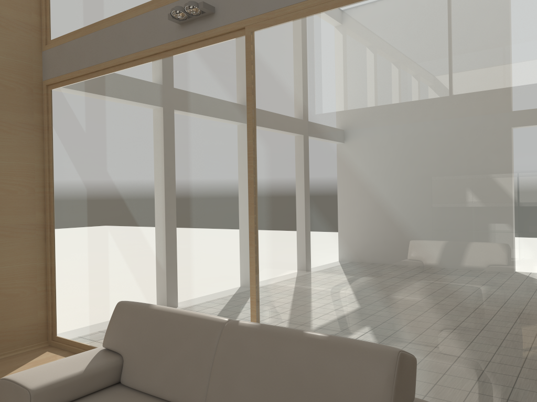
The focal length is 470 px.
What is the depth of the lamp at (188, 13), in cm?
340.8
